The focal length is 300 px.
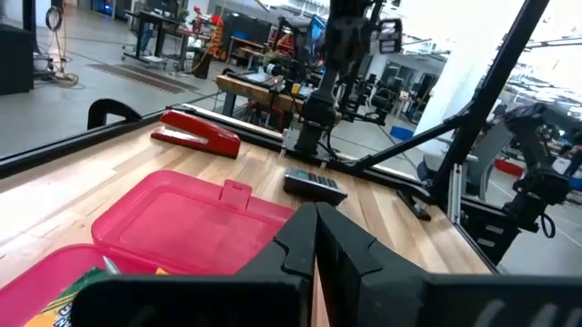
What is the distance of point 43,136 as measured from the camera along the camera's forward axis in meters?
2.19

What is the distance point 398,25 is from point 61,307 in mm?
571

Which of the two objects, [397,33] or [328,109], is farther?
[328,109]

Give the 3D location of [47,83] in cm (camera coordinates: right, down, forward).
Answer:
(-273.0, -92.3, 324.3)

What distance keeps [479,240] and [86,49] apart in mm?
6266

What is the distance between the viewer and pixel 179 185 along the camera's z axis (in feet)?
1.50

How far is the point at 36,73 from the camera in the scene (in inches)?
126.31

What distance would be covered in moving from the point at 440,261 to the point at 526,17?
547 mm

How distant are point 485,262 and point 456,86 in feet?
16.23

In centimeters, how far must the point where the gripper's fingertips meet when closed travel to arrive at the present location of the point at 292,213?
37.2

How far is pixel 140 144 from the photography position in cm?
56.1

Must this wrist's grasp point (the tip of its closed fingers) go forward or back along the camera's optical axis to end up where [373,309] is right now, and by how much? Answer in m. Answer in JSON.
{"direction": "back", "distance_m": 0.059}

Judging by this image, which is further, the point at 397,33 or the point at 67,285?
the point at 397,33

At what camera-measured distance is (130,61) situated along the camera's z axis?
530.0 cm

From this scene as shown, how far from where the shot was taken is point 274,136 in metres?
0.81

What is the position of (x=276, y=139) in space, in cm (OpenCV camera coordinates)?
(-4.3, -7.2, 80.8)

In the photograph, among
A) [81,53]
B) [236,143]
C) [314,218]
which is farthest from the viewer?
[81,53]

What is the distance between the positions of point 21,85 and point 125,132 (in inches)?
126.96

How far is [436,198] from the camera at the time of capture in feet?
2.46

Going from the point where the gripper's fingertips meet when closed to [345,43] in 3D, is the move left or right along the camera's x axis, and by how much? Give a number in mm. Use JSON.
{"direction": "right", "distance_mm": 83}

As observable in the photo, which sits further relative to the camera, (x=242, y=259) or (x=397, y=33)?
(x=397, y=33)

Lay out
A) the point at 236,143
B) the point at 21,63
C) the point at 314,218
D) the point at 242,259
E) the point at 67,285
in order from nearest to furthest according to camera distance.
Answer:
the point at 314,218 < the point at 67,285 < the point at 242,259 < the point at 236,143 < the point at 21,63

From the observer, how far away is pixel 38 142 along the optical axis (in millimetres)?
2101

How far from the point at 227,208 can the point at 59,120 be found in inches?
112.40

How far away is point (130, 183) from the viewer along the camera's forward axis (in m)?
0.43

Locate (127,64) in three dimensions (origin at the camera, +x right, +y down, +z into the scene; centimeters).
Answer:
(-291.6, -180.2, 516.0)

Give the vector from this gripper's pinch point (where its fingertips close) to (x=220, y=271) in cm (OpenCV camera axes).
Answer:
(-8.9, 9.7, 21.3)
